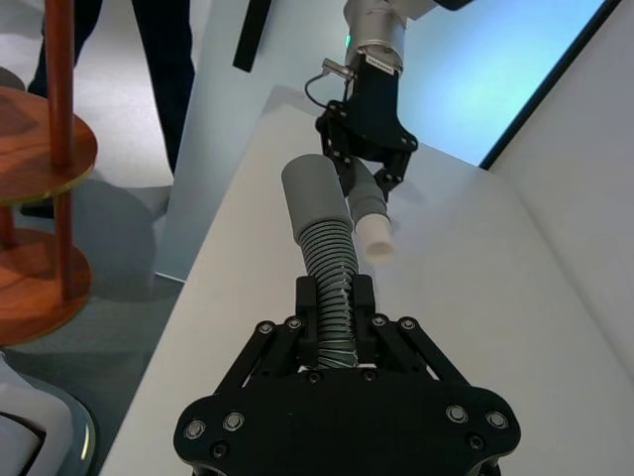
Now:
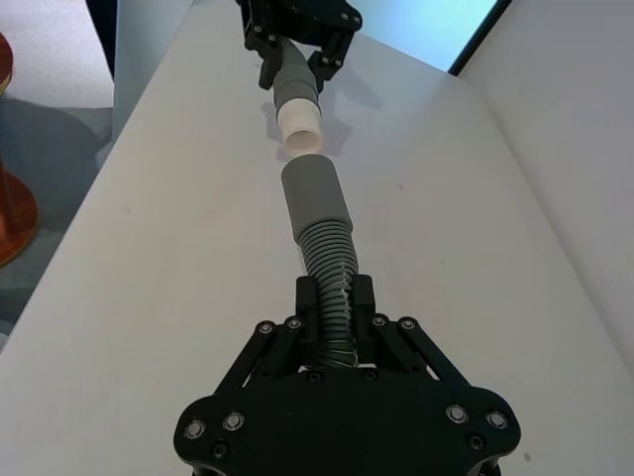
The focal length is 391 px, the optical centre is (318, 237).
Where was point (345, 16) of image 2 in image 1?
[404, 140]
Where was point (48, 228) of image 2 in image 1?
[99, 296]
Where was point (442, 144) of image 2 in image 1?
[480, 237]
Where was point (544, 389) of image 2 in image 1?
out of view
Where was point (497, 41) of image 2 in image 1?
[525, 142]
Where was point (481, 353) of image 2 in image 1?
[533, 445]
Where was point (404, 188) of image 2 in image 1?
[449, 280]
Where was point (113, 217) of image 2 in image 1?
[209, 302]
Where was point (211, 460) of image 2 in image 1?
on the gripper
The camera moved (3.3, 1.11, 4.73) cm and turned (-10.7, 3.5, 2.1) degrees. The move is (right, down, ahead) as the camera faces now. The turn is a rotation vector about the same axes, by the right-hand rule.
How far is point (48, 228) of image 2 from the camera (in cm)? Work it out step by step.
Match in image 1: (99, 296)
Lens distortion: small
With the camera's turn undone = (99, 296) rotated by (10.7, -3.5, -2.1) degrees = (71, 232)
Shift in x = 71 - 48 = 23 px
Pixels from centre = 71 - 318 = -247 px
Depth = (focal length * move right - pixels from centre * move ahead) / shift = (391 * 3.3 - (-247) * 4.73) / 23 = (1290.3 - (-1168.31)) / 23 = 2458.61 / 23 = 106.9 cm
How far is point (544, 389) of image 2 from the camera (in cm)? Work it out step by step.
Match in image 1: out of view, so can't triangulate
Depth ≈ 30.6 cm
